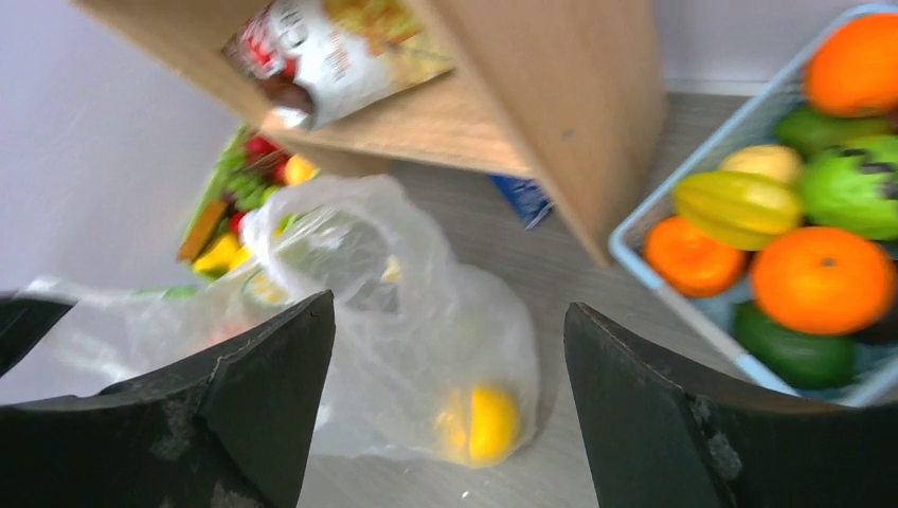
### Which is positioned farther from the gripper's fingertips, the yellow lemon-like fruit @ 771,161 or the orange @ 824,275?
yellow lemon-like fruit

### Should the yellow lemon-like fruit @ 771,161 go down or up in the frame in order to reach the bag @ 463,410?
down

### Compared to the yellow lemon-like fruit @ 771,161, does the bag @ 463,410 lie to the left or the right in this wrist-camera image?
left

